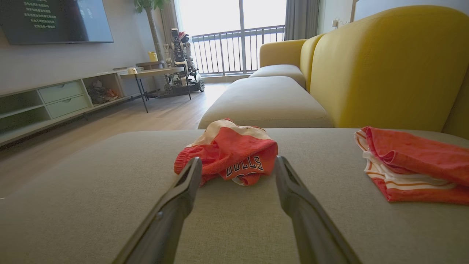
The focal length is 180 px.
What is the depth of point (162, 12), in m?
3.666
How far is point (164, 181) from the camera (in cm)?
33.5
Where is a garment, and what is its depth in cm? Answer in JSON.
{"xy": [236, 150], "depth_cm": 26.9}
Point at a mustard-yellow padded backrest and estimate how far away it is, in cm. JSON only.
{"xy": [391, 59], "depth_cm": 52.4}
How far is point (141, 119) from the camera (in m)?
2.069
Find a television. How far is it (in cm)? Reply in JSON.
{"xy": [38, 21], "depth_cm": 173.4}
